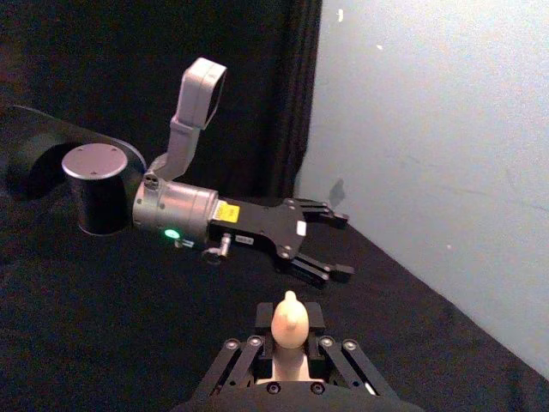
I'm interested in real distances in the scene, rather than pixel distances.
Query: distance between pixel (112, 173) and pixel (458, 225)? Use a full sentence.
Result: Measured in 3D, the distance from pixel (112, 173) to pixel (458, 225) is 46.6 cm.
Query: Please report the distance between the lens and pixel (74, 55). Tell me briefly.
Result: The photo places pixel (74, 55) at a depth of 72.7 cm.
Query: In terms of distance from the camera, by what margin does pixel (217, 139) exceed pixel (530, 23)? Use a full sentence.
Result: From the viewpoint, pixel (217, 139) is farther than pixel (530, 23) by approximately 50.8 cm.
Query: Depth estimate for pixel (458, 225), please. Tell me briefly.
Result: Along the camera's viewing axis, pixel (458, 225) is 49.7 cm out.
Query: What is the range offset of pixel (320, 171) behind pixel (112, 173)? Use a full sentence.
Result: Pixel (320, 171) is more remote from the camera than pixel (112, 173) by 57.2 cm.
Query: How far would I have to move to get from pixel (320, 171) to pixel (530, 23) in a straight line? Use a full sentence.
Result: The direct distance between pixel (320, 171) and pixel (530, 23) works out to 53.4 cm.
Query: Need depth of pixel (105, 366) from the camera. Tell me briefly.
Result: The range from the camera to pixel (105, 366) is 32.0 cm.
